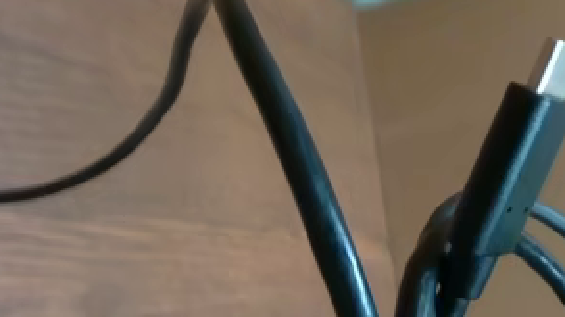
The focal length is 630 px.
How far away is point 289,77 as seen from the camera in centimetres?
76.3

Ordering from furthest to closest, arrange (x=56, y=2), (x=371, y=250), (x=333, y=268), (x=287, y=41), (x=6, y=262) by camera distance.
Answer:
(x=371, y=250) > (x=287, y=41) > (x=56, y=2) > (x=6, y=262) > (x=333, y=268)

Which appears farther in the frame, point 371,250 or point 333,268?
point 371,250

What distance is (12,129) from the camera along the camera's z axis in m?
0.44

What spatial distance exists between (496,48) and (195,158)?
19.53 inches

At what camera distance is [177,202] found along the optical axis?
55.5cm

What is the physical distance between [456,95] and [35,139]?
0.60 metres

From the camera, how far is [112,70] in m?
0.53

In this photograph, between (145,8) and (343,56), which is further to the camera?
(343,56)

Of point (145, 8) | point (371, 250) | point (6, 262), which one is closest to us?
point (6, 262)

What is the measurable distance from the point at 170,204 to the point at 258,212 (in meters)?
0.12

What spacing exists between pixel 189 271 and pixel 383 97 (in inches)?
19.88

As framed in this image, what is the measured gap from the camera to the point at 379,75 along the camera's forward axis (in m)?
0.96

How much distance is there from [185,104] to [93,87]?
10.1 centimetres

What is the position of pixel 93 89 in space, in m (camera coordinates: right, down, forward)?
(-0.137, -0.052, 0.505)

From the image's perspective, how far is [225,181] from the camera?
0.62 metres

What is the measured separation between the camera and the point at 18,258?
1.395ft

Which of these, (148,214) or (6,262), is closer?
(6,262)

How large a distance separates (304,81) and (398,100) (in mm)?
207

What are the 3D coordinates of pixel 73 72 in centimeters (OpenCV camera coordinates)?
(-14.8, -6.3, 49.5)

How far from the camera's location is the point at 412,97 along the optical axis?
927 millimetres

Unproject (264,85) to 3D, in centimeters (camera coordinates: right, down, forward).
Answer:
(-0.2, -1.0, 8.9)

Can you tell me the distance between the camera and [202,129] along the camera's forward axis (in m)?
0.60
